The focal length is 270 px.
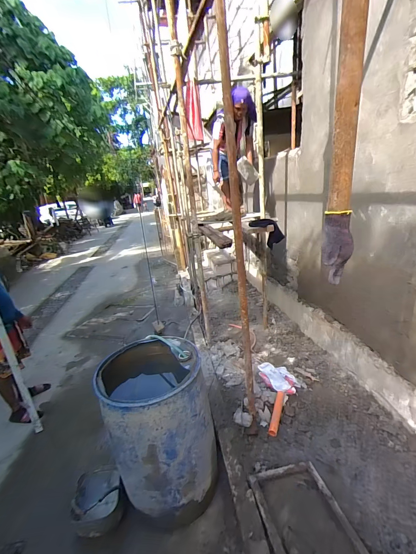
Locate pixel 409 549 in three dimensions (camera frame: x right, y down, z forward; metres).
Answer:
(0.858, 1.163, 1.151)

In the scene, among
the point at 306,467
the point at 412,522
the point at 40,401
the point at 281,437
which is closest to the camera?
the point at 412,522

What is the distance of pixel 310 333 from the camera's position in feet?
8.260

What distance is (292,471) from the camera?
1497 mm

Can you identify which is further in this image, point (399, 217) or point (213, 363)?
point (213, 363)

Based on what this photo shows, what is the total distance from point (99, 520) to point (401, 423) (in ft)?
5.868

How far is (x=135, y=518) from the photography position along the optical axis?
1336 mm

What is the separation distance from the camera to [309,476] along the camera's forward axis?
4.770 ft

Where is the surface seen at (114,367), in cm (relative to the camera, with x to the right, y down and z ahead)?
(-50.9, 49.2, 146.6)

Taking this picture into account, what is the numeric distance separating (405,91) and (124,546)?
260.9cm

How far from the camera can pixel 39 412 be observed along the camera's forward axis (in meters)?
2.008

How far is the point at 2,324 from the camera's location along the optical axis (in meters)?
1.908

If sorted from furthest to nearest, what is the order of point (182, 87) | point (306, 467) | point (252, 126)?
point (252, 126) → point (182, 87) → point (306, 467)

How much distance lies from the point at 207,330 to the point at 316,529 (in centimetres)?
162.4

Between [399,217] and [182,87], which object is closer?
[399,217]

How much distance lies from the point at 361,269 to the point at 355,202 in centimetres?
44.9

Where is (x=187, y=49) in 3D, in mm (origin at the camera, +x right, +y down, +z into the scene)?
(-137, -1496, 1778)

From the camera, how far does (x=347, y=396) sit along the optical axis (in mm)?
1895

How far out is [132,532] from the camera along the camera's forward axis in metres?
1.305

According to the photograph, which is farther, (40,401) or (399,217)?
(40,401)

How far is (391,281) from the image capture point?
162.1cm

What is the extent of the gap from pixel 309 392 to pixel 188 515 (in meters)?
1.083

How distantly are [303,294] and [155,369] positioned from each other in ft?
5.201
